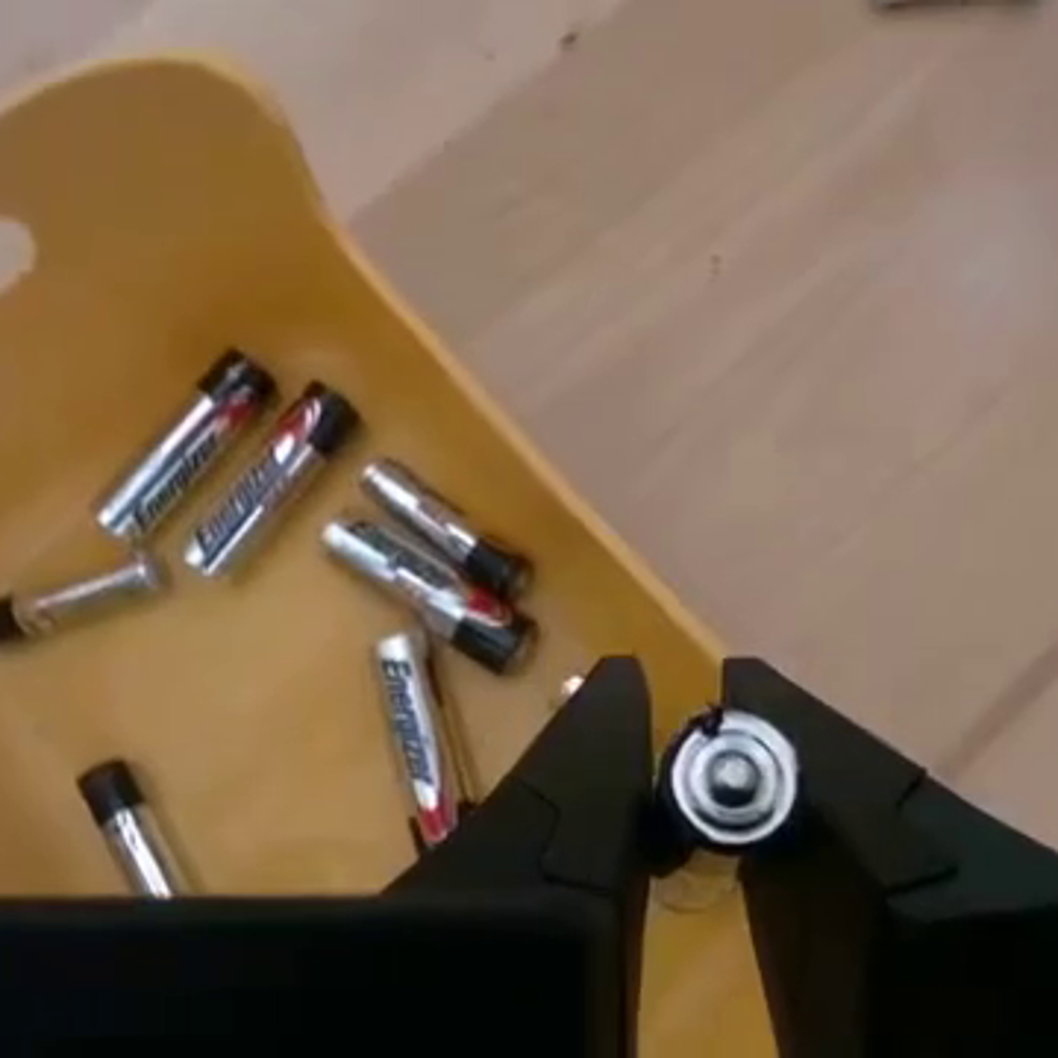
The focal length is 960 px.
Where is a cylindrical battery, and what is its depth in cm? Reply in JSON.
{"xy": [236, 395], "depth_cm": 22.1}
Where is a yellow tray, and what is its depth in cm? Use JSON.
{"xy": [124, 174], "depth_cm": 18.5}
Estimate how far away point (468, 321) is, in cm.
23.8
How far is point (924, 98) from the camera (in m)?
0.247
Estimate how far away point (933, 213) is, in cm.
23.9
